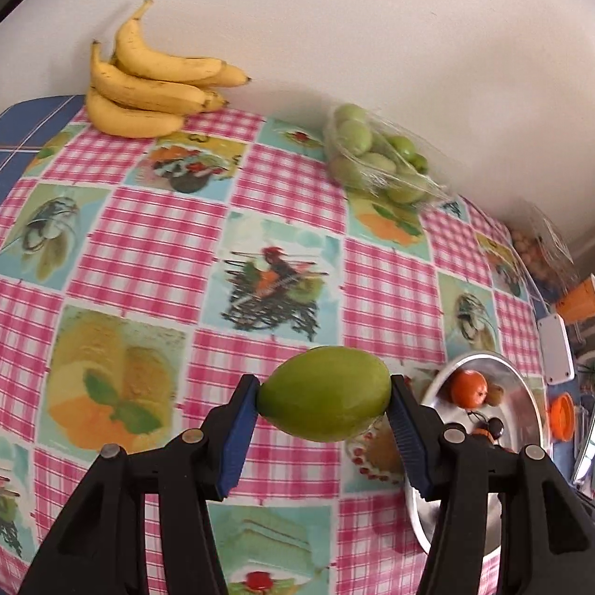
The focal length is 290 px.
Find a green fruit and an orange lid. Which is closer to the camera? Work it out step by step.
Green fruit: at (327, 394), depth ~ 9.7 cm
Orange lid: at (557, 411), depth ~ 32.7 cm
Depths: 9.7 < 32.7
Closer: green fruit
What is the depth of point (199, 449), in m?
0.07
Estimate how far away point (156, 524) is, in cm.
13.4
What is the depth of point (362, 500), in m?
0.20
